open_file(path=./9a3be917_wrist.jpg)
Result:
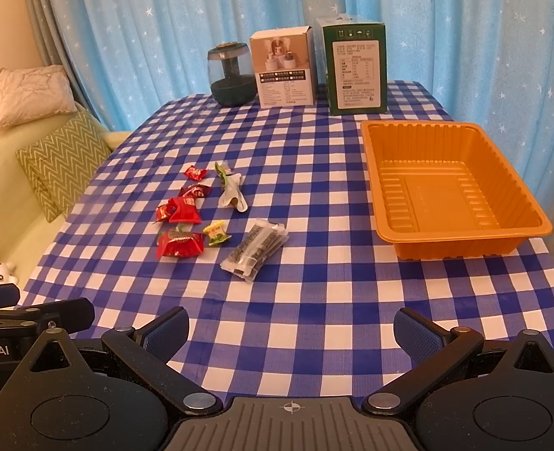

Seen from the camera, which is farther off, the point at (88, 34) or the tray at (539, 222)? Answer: point at (88, 34)
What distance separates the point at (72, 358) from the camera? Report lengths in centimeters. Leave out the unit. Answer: 6.3
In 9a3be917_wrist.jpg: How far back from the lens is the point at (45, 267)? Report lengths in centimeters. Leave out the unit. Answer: 43.9
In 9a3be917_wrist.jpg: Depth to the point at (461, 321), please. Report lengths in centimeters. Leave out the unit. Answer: 27.4
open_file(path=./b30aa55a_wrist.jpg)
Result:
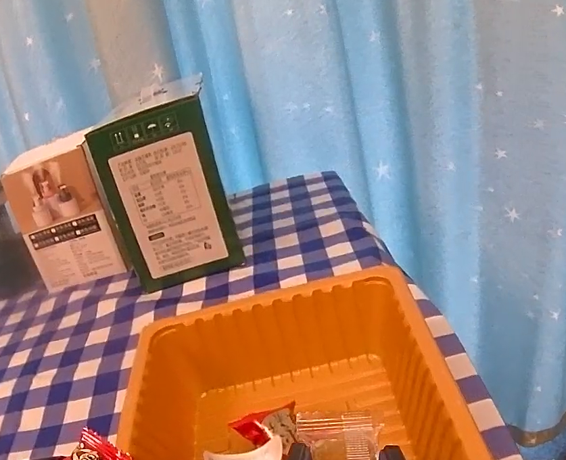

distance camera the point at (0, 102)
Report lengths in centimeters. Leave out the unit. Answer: 88.2
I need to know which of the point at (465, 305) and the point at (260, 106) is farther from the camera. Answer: point at (465, 305)
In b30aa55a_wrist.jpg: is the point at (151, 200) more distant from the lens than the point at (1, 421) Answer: Yes
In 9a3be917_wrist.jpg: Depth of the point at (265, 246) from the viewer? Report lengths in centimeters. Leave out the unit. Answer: 37.4
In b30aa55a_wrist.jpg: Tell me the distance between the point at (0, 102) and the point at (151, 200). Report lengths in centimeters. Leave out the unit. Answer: 59.3
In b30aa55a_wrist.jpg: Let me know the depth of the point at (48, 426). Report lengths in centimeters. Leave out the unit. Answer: 41.6
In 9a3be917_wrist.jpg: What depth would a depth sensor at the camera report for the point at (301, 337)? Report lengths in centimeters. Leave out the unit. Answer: 29.9
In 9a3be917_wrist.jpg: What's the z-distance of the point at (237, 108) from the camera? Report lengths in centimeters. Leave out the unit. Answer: 77.3
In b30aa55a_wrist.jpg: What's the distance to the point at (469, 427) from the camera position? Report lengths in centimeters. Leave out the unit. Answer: 23.9
